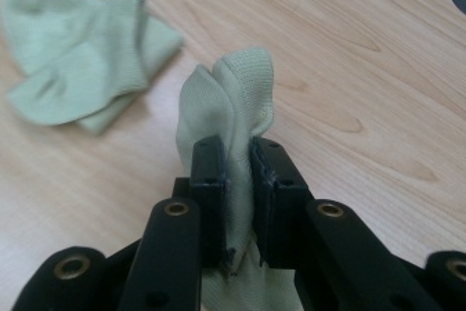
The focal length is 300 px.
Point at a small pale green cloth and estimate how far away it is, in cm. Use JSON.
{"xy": [90, 47], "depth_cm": 17.2}
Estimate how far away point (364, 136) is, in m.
0.182
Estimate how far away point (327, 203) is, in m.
0.075
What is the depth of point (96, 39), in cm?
17.1
